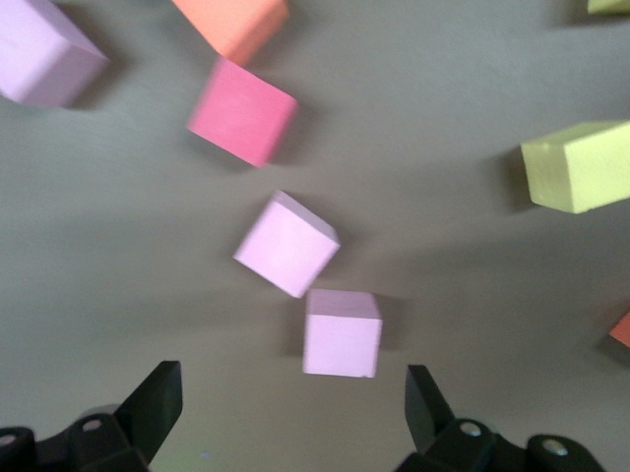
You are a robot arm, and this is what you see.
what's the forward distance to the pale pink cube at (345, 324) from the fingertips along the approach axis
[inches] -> About 6.5 in.
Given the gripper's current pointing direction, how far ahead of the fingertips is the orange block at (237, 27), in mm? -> Close to 123 mm.
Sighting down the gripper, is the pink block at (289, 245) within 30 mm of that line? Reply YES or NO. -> NO
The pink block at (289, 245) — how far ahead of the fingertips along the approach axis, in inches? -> That'd be 6.0 in.
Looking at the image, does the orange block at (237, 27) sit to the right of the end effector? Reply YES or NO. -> NO
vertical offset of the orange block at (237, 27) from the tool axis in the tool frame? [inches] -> In the tool frame, the vertical correction needed to align with the orange block at (237, 27) is 8.0 in up.
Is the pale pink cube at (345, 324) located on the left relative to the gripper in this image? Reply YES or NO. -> NO
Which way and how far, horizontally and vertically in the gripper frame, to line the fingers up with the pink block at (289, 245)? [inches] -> To center the pink block at (289, 245) on the tool axis, the gripper moves 0.5 in to the left and 1.8 in up.
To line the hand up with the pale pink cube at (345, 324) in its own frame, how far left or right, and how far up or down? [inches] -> Shift 1.3 in to the right and 1.0 in down.
